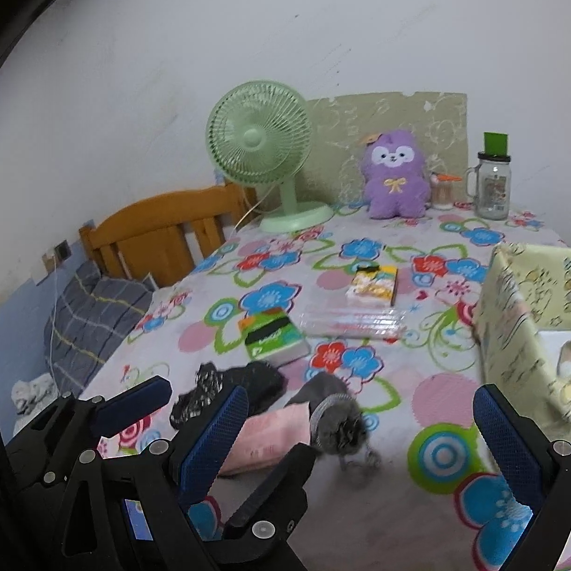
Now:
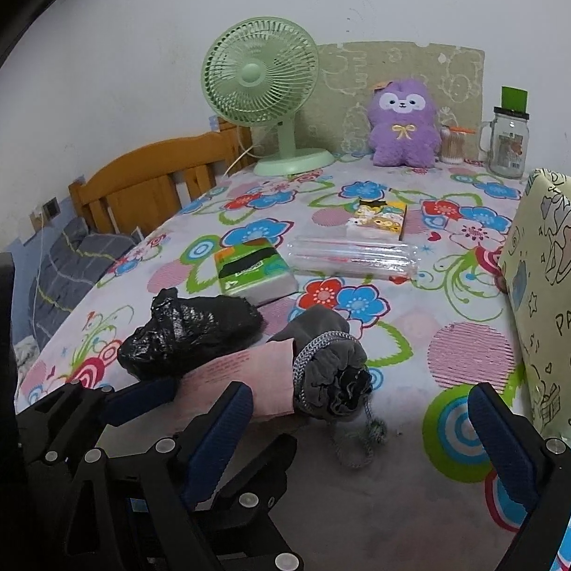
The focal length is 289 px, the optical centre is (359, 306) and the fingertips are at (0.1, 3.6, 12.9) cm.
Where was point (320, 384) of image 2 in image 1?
[329, 432]
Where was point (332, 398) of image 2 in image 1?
[339, 441]
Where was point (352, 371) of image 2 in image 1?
[351, 421]
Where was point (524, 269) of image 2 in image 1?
[488, 330]
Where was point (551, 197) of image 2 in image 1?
[502, 278]
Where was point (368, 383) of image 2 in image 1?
[362, 428]
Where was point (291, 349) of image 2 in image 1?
[308, 409]
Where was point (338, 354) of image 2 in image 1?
[340, 411]
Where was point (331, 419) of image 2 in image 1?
[338, 455]
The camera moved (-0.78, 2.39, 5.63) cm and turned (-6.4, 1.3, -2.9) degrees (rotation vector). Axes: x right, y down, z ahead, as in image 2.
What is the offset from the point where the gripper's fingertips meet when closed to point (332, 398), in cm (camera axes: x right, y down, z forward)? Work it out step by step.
Match in image 1: (339, 441)
Lens distortion: small
Corrected for the turn = (339, 441) rotated by (6.4, -1.3, 2.9) degrees = (328, 402)
Disparity in x = 328 - 332 = -4 px, too small to triangulate
Depth by eye ≈ 12.2 cm
Right of the camera = (x - centre x) · depth / focal length = (332 - 359) · 12.2 / 289 = -1.1 cm
Down from the camera = (y - centre y) · depth / focal length = (398 - 306) · 12.2 / 289 = 3.9 cm
From the fingertips = (right, down, depth) - fingertips = (-1.1, 3.9, 12.2) - (0.1, 3.6, 12.9) = (-1.2, 0.3, -0.7) cm
If I closed now, would that point be between the fingertips? yes
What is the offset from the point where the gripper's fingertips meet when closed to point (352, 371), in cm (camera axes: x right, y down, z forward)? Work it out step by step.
Match in image 1: (351, 421)
Lens distortion: too large to triangulate
Depth by eye ≈ 12.6 cm
Right of the camera = (x - centre x) · depth / focal length = (352 - 359) · 12.6 / 289 = -0.3 cm
Down from the camera = (y - centre y) · depth / focal length = (371 - 306) · 12.6 / 289 = 2.8 cm
From the fingertips = (right, down, depth) - fingertips = (-0.3, 2.8, 12.6) - (0.1, 3.6, 12.9) = (-0.4, -0.8, -0.3) cm
If I closed now, would that point be between the fingertips? yes
